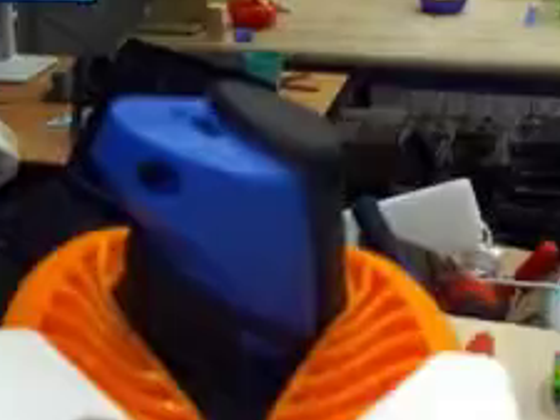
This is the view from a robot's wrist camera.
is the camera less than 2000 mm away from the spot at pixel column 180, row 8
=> nope
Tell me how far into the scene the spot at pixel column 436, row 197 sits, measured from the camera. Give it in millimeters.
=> roughly 1161 mm
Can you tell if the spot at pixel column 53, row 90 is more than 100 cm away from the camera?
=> yep
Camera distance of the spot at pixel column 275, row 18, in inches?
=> roughly 99.3 in
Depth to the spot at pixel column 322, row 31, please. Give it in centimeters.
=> roughly 242.8 cm
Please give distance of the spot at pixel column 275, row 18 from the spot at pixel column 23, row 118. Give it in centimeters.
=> roughly 95.0 cm
